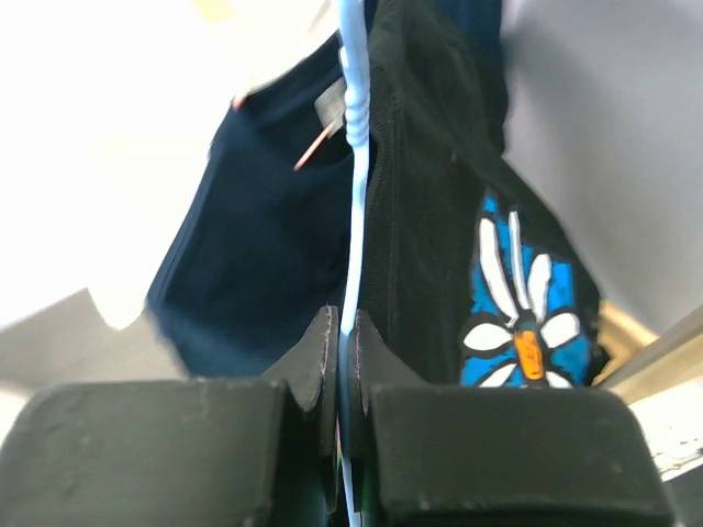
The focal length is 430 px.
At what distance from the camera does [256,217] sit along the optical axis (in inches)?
12.40

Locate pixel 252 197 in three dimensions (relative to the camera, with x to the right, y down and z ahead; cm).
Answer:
(-7.1, -4.7, 30.3)

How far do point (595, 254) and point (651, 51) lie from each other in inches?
11.63

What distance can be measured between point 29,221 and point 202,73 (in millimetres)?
534

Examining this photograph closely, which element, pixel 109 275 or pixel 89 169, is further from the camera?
pixel 109 275

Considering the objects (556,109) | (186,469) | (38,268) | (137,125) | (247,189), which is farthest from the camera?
(38,268)

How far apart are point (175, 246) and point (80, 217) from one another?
193 mm

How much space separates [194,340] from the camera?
1.002 ft

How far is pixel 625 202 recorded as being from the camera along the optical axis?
0.47 metres

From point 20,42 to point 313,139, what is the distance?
1.429 feet

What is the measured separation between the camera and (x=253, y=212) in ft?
1.02

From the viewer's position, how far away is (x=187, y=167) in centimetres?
42.7

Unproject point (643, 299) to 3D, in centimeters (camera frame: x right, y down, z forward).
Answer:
(35.8, 4.5, 52.6)

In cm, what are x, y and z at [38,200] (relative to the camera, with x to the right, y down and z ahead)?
(-50.8, -10.2, 68.9)

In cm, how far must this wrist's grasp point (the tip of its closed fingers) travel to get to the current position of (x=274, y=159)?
19.9

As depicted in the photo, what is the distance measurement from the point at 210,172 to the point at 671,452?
1.948ft

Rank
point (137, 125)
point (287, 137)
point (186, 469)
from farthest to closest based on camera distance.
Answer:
1. point (137, 125)
2. point (287, 137)
3. point (186, 469)

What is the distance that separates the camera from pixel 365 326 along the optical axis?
0.383 feet

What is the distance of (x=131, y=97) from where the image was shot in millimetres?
355

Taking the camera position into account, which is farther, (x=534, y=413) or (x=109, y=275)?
(x=109, y=275)

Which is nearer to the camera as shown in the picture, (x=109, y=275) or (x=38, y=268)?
(x=109, y=275)

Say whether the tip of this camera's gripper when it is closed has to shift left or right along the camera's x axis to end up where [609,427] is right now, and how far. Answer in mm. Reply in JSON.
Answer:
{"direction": "right", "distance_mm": 22}

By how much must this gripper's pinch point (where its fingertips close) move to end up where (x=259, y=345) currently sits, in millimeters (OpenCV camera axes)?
(-75, 51, 210)

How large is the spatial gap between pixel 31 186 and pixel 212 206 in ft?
1.87

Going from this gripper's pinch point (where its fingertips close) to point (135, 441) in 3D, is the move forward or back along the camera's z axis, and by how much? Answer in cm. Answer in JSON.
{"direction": "back", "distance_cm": 11.8}

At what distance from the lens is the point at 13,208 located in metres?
0.68

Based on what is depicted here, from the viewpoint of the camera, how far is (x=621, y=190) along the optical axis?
472 millimetres
